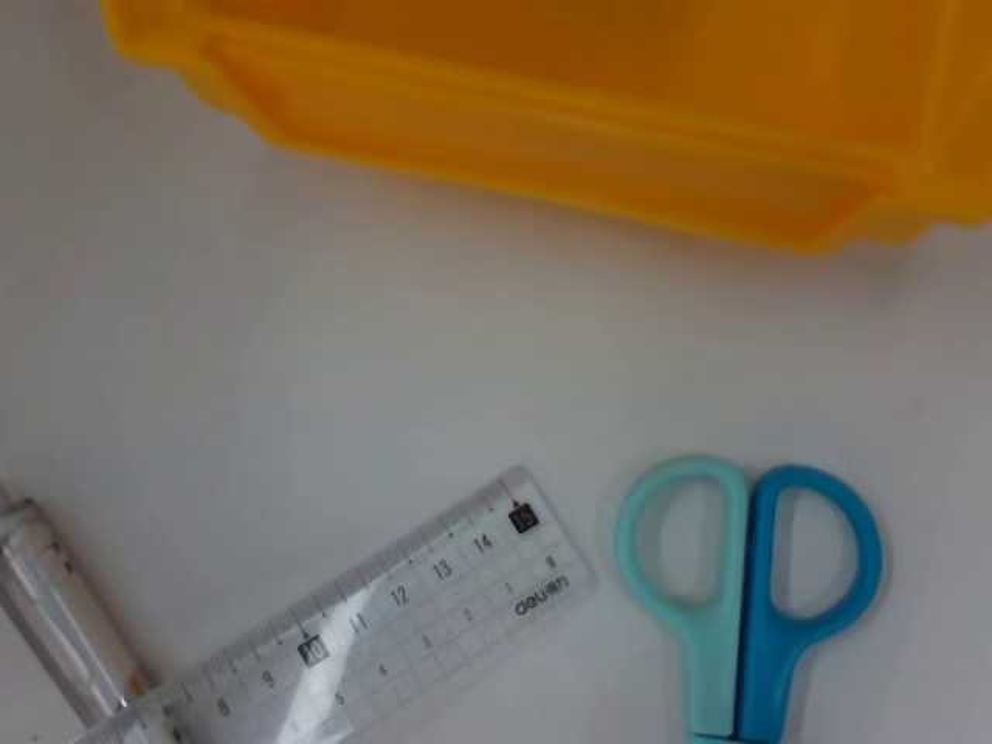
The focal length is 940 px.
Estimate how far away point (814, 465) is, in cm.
19.8
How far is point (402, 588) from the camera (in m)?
0.20
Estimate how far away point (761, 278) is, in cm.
20.4
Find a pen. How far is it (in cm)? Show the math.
Position in the image: (62, 613)
Opposite edges: (17, 625), (84, 583)
Size in the image = √((84 − 17)² + (625 − 583)²) = 79 px
Actual size ≈ 1.6 cm
Depth = focal length × actual size / size in the image = 940 × 1.6 / 79 = 19.0 cm
